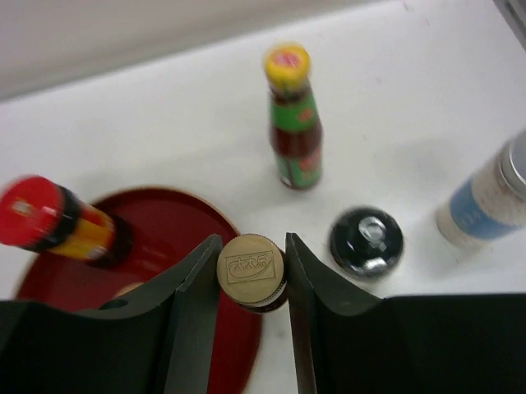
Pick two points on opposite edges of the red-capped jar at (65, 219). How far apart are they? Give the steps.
Real size ≈ 5.9 cm
Opposite edges: (58, 253), (72, 193)
Size in pixels = √((72 − 58)² + (253 − 193)²) = 62 px
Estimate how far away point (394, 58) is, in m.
0.439
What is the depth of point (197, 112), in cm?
45.9
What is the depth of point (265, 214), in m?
0.389
